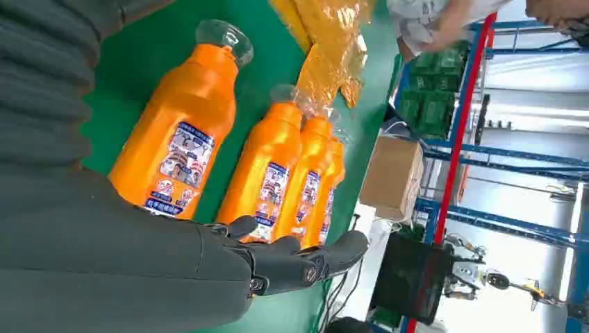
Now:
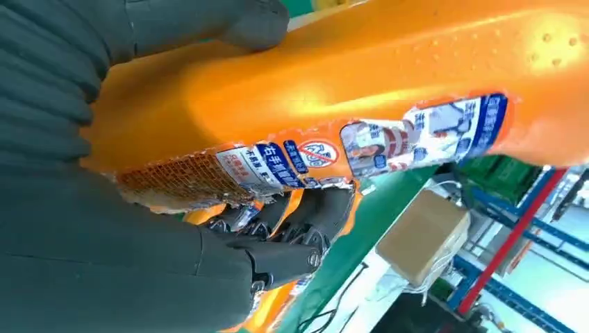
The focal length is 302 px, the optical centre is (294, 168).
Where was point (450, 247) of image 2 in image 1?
[415, 177]
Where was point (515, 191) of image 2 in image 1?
[441, 127]
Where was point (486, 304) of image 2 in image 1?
[453, 234]
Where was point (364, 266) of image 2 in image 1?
[357, 216]
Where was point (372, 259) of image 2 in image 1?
[360, 209]
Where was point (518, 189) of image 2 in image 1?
[443, 126]
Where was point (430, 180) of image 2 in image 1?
[381, 129]
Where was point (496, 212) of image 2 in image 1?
[434, 151]
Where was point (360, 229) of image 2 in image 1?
[344, 184]
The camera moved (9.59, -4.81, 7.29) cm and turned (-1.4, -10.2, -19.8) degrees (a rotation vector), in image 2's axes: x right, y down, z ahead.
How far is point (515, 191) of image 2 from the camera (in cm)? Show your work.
Match in image 1: (441, 127)
Lens distortion: small
With the camera's turn undone = (441, 127) rotated by (1.4, 10.2, 19.8) degrees = (521, 183)
Shift in y = 183 - 191 = -8 px, too small to triangulate
Depth by eye: about 207.1 cm
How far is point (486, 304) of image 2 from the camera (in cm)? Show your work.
Match in image 1: (453, 234)
Lens distortion: small
With the camera's turn undone = (453, 234) rotated by (1.4, 10.2, 19.8) degrees = (491, 298)
Shift in y = 298 - 304 = -6 px, too small to triangulate
Depth by eye: about 341.9 cm
